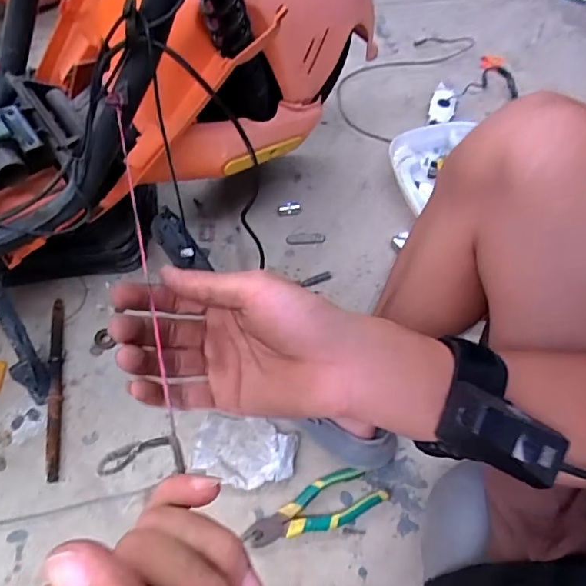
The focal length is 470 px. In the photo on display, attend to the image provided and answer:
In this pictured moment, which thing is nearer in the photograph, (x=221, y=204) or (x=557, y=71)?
(x=221, y=204)

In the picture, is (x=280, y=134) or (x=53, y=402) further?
(x=280, y=134)

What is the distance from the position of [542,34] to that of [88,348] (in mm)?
1464

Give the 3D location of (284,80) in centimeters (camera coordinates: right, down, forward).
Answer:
(-1.3, -29.1, 66.0)

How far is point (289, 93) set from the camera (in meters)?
0.680

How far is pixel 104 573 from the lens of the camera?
0.119 m

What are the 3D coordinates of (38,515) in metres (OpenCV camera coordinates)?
(-0.319, 0.279, 0.564)

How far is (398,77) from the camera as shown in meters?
1.227

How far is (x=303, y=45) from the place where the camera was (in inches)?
25.89

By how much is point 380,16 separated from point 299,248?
94.0cm

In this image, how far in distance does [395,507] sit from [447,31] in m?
1.281

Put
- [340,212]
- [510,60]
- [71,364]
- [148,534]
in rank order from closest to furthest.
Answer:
[148,534] → [71,364] → [340,212] → [510,60]

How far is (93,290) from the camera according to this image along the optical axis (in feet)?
2.541

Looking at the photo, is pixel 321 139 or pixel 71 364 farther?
pixel 321 139

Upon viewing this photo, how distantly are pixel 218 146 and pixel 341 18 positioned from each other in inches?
9.85

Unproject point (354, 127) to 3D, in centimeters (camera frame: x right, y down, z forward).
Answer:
(13.4, -36.7, 107.3)

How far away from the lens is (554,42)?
1.384 m

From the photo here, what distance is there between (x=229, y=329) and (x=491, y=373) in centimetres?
15.7

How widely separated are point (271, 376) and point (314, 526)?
384mm

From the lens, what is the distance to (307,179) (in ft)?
3.150

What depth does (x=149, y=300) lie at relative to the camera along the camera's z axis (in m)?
0.271

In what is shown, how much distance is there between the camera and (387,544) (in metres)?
0.572

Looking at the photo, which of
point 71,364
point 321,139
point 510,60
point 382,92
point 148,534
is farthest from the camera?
point 510,60
